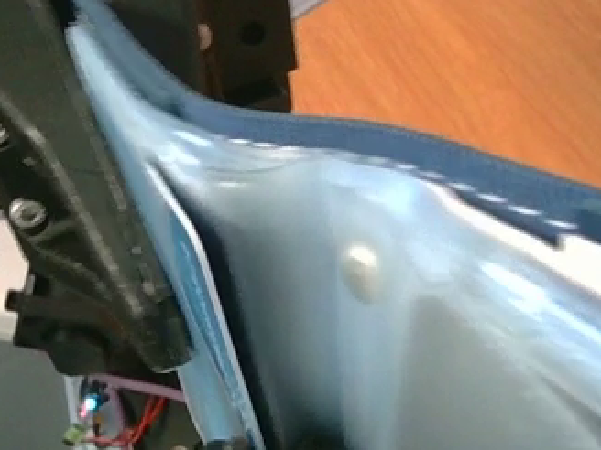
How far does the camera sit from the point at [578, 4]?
Its depth is about 536 mm.
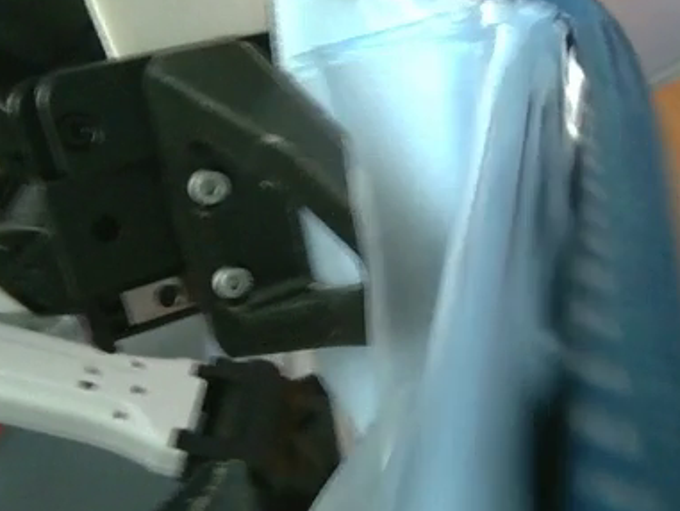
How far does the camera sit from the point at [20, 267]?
Its depth is about 286 mm.
